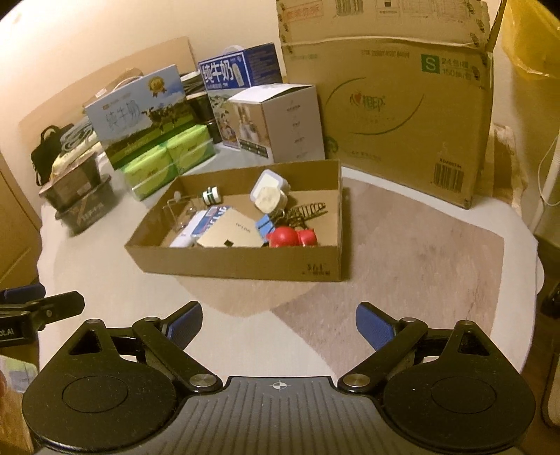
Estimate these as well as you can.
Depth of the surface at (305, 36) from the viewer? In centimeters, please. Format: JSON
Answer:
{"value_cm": 38.1}
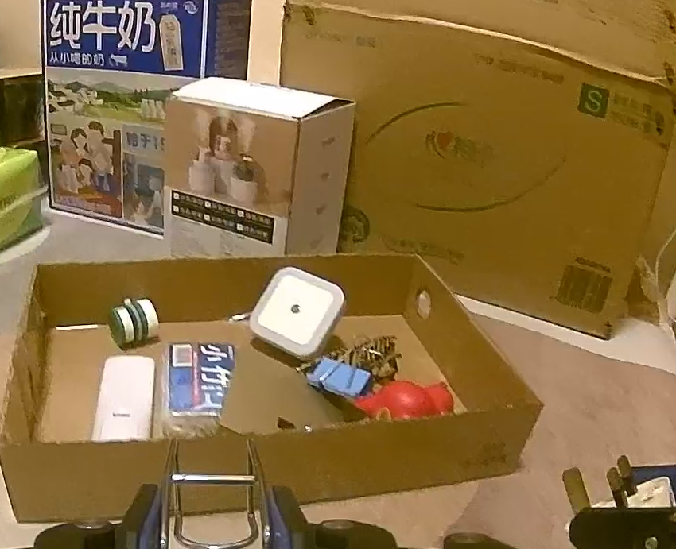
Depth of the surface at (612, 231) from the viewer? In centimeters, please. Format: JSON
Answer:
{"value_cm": 55.7}
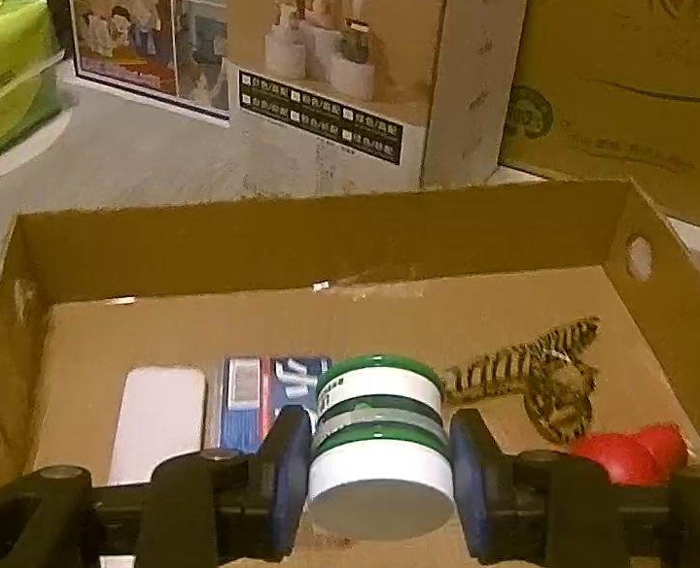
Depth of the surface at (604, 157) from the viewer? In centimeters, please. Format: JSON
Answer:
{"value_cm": 47.1}
